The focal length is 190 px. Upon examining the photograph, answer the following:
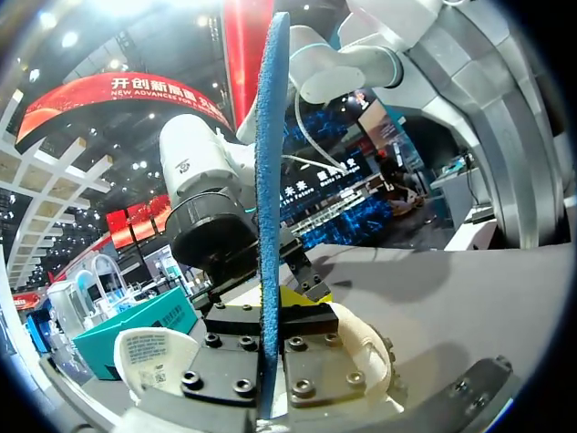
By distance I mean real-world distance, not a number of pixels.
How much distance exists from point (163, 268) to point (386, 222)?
224.65 inches

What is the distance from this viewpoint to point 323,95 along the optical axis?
33.3 cm

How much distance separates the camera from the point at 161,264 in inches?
183.38

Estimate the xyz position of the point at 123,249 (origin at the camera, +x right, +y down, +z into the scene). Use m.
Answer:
(-5.003, 1.011, 4.216)

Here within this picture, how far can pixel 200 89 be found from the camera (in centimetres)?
385.0

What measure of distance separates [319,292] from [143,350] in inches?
6.04

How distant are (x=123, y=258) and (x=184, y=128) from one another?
20.912 feet

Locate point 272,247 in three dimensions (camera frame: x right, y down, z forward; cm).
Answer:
(-0.6, 1.1, 7.0)

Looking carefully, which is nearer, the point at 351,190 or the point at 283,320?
the point at 283,320

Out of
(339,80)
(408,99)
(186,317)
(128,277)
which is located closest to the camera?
(339,80)

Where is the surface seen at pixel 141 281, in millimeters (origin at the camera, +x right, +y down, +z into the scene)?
(-4302, 1926, 4239)

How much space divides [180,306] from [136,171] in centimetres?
587.3

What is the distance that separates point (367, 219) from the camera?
267.6 cm

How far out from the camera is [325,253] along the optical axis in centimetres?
71.9

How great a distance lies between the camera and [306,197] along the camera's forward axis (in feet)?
7.98

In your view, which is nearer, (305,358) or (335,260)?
(305,358)

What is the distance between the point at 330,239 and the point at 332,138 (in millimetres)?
1629

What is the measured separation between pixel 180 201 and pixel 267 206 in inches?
6.80

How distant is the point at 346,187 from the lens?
8.535 ft

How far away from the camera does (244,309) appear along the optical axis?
0.08 metres

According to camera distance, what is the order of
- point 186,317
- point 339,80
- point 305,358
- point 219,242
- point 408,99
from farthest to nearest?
point 186,317
point 408,99
point 339,80
point 219,242
point 305,358

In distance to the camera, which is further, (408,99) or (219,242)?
(408,99)

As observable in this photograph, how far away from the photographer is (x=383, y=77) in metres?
0.33
